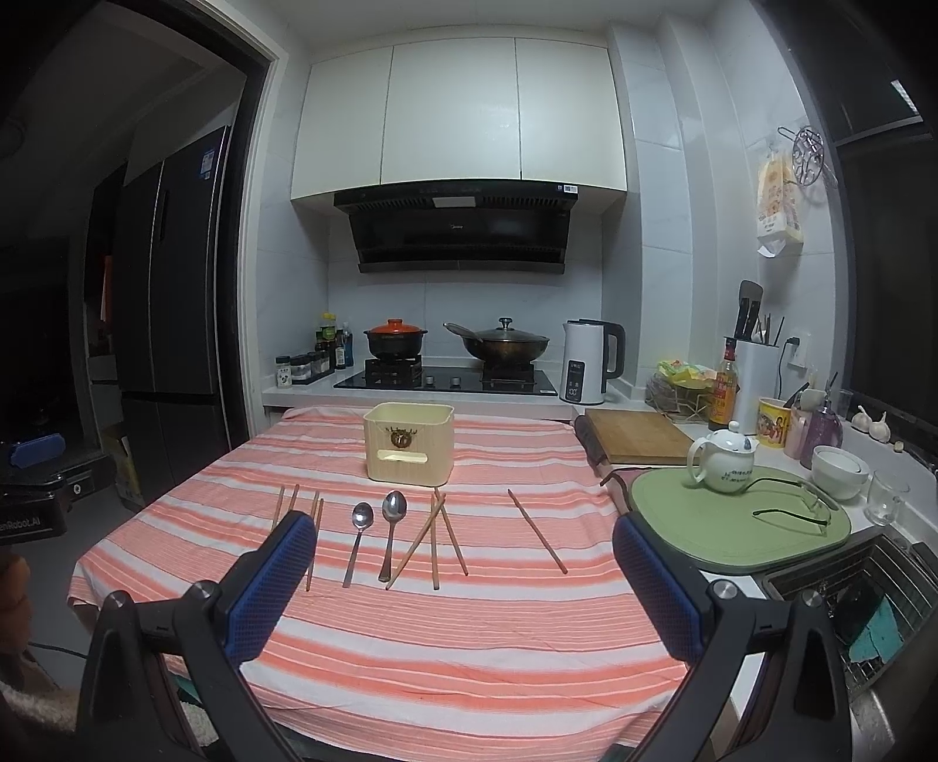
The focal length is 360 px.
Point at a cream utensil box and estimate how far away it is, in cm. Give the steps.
Position in the image: (408, 438)
Opposite edges: (365, 443), (452, 445)
Size in pixels = sqrt((452 - 365)**2 + (445 - 443)**2) = 87 px
Real size ~ 16.7 cm
Depth = focal length * real size / size in pixels = 360 * 16.7 / 87 = 69.1 cm
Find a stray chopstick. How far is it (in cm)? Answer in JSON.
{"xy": [529, 519], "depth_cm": 55.8}
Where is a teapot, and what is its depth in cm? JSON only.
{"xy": [727, 453], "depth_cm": 44.1}
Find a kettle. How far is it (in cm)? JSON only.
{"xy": [584, 377], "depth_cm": 100.4}
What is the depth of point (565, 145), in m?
0.998
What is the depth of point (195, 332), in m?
1.047
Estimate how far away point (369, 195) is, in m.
1.127
